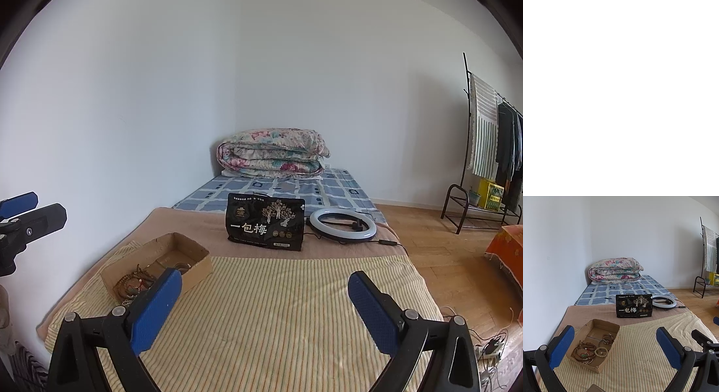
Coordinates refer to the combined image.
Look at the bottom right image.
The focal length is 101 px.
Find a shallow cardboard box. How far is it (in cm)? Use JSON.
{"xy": [609, 326], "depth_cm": 51.8}
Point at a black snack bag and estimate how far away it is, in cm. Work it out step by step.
Location: (633, 306)
Edge pixels: (615, 305), (652, 305)
Size in the image = 652 - 615 = 37 px
True size ~ 23.7 cm
Depth = focal length * true size / size in the image = 101 * 23.7 / 37 = 64.7 cm
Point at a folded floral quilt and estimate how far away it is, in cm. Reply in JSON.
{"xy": [615, 271], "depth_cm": 131.7}
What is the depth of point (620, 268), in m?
1.271
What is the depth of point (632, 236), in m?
1.513
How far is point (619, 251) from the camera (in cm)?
163.4
